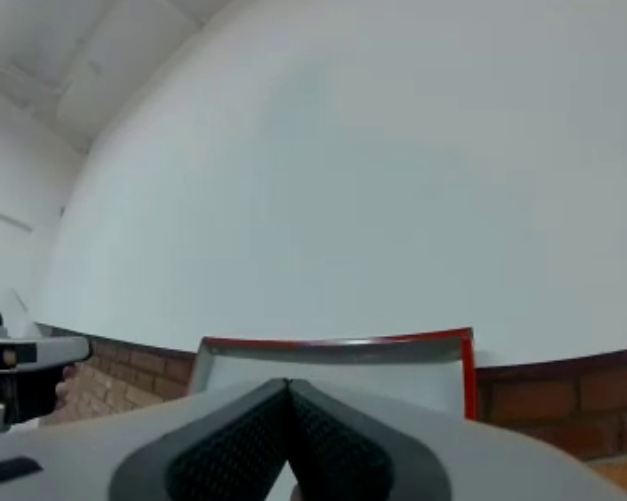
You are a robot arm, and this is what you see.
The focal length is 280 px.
> In this picture, how far from the camera is the point at 270,174 (cm)? Digits only.
47.5
> Measure how far the point at 418,298 and the point at 270,174 are from each other. (Unit: cm) Digits only.
32.3
> If you measured from the camera, would the point at 73,280 or the point at 404,298 be closer?
point at 404,298
> What's the depth of the point at 452,26 in this frame (cm)? Digits only.
36.3
> Which is closest to the camera between the point at 167,48 and the point at 418,298?
point at 418,298
> Estimate how far the point at 452,26 lies from the point at 528,289 in the physical scene. (Unit: cm) Digits only.
43.0
